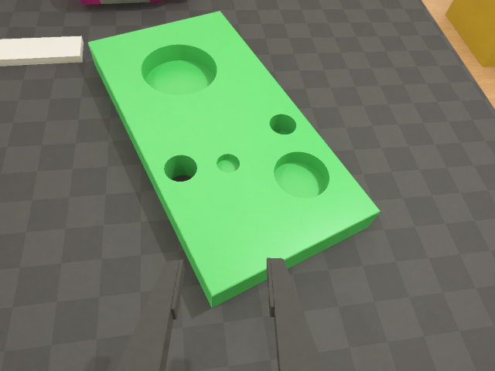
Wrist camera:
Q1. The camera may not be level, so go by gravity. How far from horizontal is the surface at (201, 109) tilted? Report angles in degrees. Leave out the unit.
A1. 0

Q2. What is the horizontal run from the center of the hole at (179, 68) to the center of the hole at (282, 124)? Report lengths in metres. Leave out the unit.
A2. 0.08

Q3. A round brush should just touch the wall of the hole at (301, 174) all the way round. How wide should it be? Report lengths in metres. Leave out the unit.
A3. 0.03

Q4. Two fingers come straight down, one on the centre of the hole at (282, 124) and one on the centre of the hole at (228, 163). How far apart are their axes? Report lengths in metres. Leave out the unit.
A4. 0.05

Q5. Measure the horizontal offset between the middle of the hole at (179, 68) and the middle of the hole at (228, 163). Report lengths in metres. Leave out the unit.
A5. 0.08

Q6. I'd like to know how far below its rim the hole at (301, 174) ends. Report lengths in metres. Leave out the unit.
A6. 0.01

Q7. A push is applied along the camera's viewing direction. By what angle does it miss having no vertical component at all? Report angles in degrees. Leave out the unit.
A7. 57

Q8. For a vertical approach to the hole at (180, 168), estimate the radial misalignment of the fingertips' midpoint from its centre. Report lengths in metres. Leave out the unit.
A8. 0.08

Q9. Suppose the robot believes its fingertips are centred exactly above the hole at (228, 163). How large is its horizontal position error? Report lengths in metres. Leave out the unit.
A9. 0.08

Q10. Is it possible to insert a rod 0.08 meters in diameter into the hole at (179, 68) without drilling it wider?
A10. No

